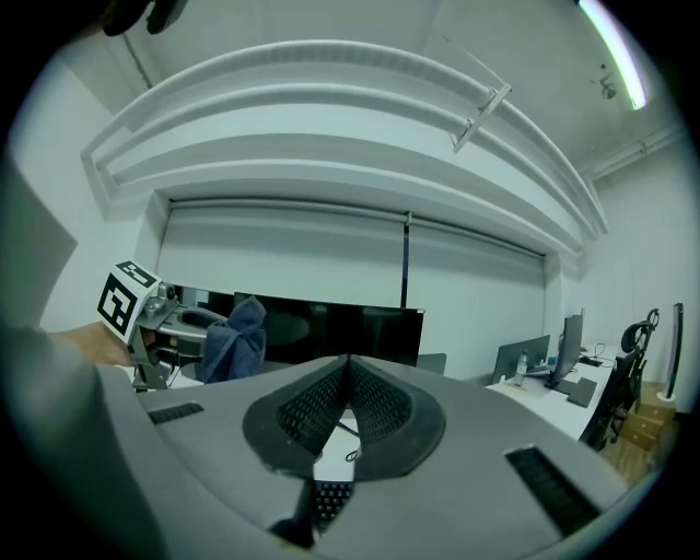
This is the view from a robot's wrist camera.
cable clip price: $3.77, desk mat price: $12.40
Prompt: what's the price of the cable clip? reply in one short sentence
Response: the cable clip costs $3.77.

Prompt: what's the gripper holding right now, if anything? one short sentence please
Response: it doesn't look like it's holding anything.

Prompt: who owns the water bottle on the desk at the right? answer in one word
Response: unknown

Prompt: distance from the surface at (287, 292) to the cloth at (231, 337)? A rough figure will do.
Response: Roughly 77 centimeters.

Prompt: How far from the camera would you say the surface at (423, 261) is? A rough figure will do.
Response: About 101 centimeters from the camera.

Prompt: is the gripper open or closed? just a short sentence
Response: the gripper looks closed, with its finger tips meeting.

